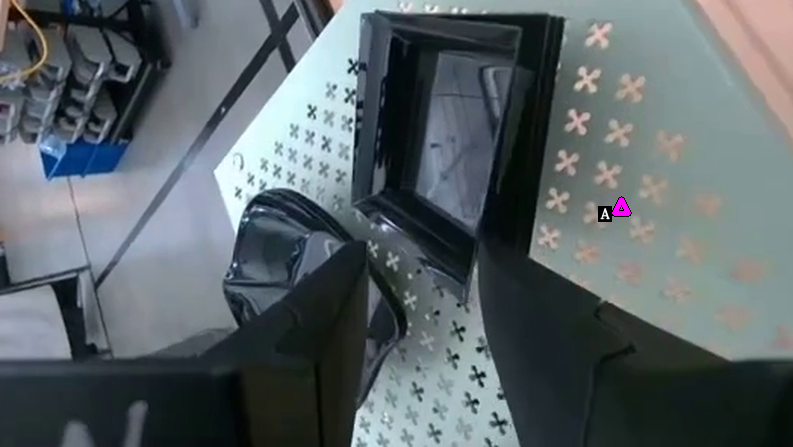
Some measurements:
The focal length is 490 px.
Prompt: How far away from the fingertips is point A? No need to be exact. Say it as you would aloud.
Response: two inches

